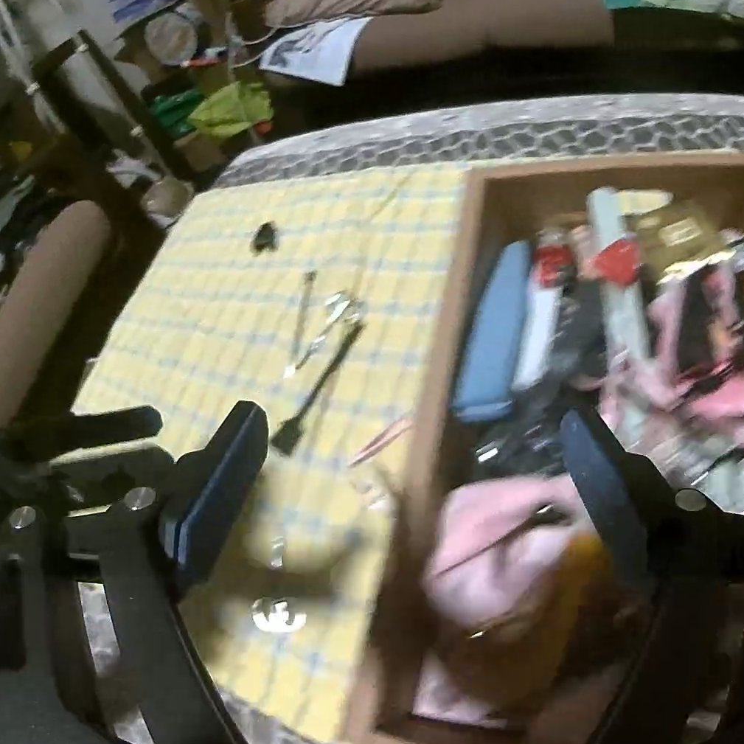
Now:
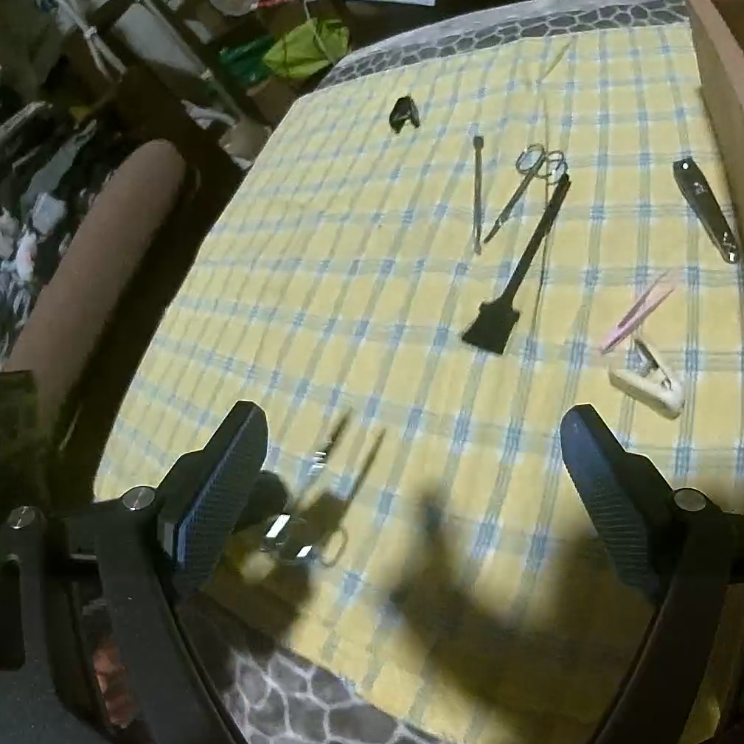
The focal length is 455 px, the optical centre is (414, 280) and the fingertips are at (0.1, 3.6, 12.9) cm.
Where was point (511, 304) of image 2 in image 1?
[299, 423]
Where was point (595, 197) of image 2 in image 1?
[377, 343]
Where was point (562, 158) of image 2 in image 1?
[363, 303]
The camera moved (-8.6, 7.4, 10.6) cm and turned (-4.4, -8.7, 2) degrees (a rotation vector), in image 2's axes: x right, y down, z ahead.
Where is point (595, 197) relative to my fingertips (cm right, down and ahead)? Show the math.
Match in image 1: (377, 343)
Lens distortion: too large to triangulate
Estimated depth ≈ 26.4 cm
Right of the camera ≈ 11.2 cm
Down from the camera ≈ -5.2 cm
From the fingertips = (right, down, depth) - fingertips = (11.2, -5.2, 26.4) - (0.1, 3.6, 12.9) = (11.1, -8.8, 13.5) cm
Is that point where the fingertips would close? no
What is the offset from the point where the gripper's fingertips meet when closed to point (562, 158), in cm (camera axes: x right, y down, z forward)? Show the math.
Match in image 1: (363, 303)
Lens distortion: too large to triangulate
Estimated depth ≈ 29.4 cm
Right of the camera ≈ 10.2 cm
Down from the camera ≈ -8.4 cm
From the fingertips = (right, down, depth) - fingertips = (10.2, -8.4, 29.4) - (0.1, 3.6, 12.9) = (10.1, -12.0, 16.5) cm
Is that point where the fingertips would close? no
